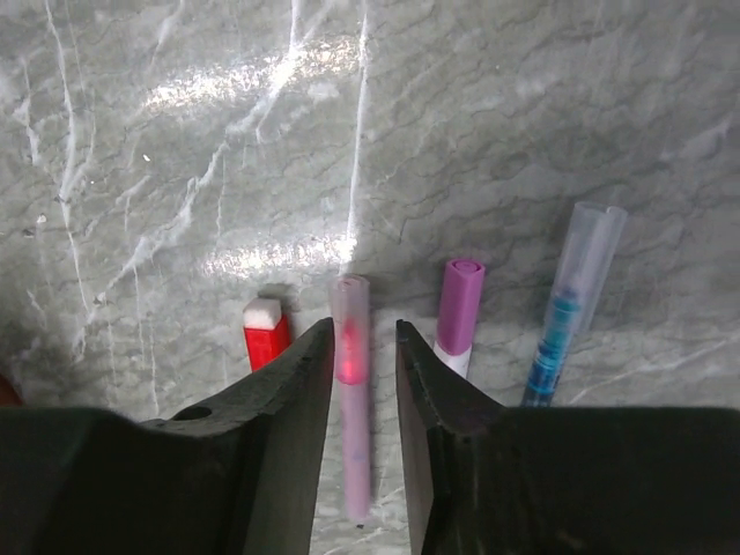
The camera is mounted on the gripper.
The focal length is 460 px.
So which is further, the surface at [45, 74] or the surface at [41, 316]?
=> The surface at [41, 316]
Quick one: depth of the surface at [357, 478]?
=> ~193mm
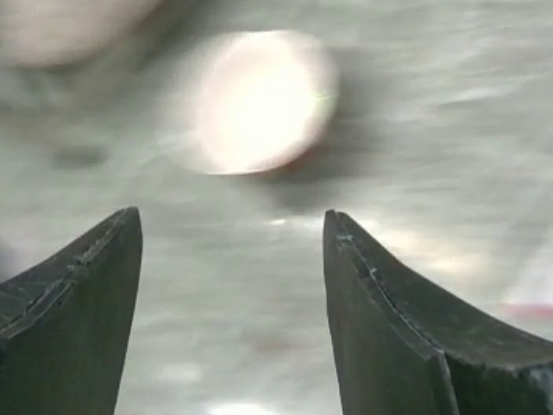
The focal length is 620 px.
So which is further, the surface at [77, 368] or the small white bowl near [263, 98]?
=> The small white bowl near [263, 98]
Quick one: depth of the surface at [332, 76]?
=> ~495mm
